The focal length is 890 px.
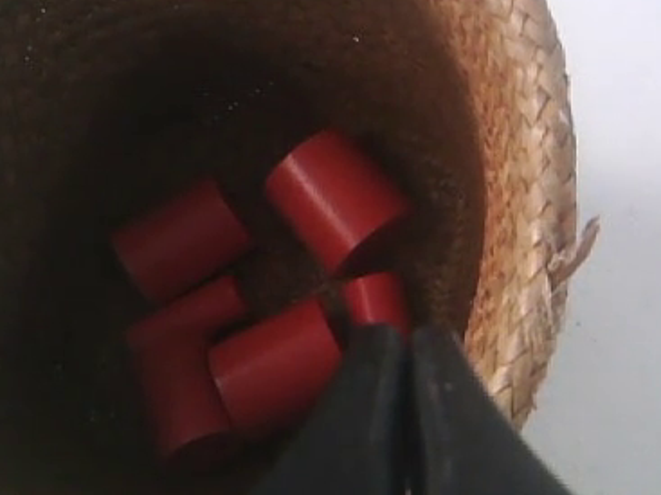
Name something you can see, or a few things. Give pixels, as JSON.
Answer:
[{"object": "straw basket", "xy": [38, 13]}]

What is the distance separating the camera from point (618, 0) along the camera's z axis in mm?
452

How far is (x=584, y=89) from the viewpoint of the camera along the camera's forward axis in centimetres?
44.2

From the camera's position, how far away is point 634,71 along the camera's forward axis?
0.440 m

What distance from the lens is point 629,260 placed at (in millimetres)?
414

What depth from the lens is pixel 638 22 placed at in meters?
0.447

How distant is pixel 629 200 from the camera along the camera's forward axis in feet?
1.381

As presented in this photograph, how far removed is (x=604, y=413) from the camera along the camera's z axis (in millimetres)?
399
